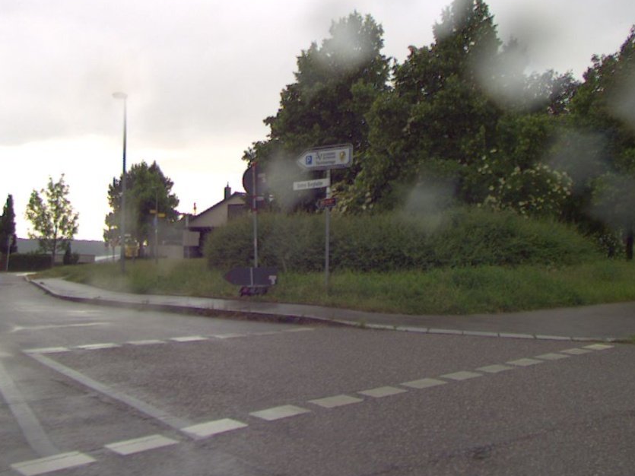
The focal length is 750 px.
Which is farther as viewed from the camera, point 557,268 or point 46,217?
point 46,217

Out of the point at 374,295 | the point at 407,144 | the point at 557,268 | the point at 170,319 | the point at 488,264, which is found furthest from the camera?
the point at 407,144

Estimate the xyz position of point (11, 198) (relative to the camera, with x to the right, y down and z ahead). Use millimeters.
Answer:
(-23309, -2939, 54989)

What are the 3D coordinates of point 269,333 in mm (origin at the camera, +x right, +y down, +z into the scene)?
(-678, 1265, 10451)

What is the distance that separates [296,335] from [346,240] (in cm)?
828

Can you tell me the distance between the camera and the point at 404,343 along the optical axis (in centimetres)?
1012

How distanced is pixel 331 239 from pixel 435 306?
5097mm

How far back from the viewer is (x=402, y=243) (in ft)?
60.0

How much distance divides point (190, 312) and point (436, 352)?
4.96 metres

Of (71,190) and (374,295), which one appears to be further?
(71,190)

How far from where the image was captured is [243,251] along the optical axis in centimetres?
1990

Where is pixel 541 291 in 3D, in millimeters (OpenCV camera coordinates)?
(4220, 991, 15364)

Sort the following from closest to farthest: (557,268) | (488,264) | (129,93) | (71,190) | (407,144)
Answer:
(488,264)
(557,268)
(129,93)
(407,144)
(71,190)

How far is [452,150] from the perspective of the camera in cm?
2632

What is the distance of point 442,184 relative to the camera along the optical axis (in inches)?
979

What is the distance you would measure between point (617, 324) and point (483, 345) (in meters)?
3.49

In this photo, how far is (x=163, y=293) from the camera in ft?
51.5

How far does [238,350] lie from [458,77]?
60.6 ft

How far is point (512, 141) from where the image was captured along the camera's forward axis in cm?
2542

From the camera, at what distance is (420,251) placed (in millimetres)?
18224

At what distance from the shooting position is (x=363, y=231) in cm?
1910

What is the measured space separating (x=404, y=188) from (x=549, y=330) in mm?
12899

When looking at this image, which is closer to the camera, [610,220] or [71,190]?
[610,220]
